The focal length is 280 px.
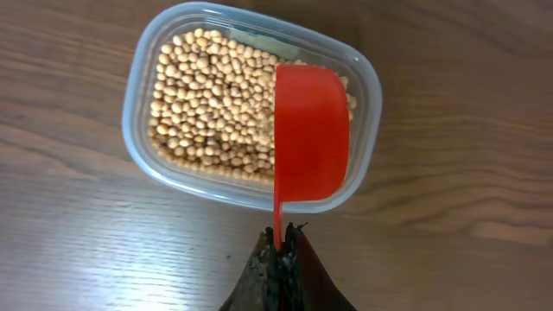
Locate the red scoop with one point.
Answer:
[312, 137]

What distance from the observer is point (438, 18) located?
266 mm

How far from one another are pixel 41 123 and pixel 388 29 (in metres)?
0.309

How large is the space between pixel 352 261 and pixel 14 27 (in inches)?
13.76

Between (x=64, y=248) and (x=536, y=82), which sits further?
(x=536, y=82)

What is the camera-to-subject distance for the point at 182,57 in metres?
0.180

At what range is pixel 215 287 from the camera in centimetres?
25.9

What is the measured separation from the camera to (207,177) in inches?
7.36

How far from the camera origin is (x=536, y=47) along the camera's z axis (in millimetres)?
285

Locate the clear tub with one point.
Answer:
[137,112]

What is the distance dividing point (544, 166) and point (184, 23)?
1.260 ft

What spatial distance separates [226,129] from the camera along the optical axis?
0.198m

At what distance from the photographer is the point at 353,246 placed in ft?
0.905

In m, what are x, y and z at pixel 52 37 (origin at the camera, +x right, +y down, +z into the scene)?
(-0.174, -0.092, 0.218)

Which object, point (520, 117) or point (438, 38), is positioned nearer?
point (438, 38)

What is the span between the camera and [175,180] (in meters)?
0.176

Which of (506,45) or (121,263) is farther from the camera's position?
(506,45)

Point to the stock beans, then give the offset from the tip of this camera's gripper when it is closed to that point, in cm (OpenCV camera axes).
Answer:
(216,112), offset (-3.9, -6.3, 9.9)

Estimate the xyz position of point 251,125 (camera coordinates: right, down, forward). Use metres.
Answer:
(-0.016, -0.020, 0.202)

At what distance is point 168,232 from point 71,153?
10.4 centimetres
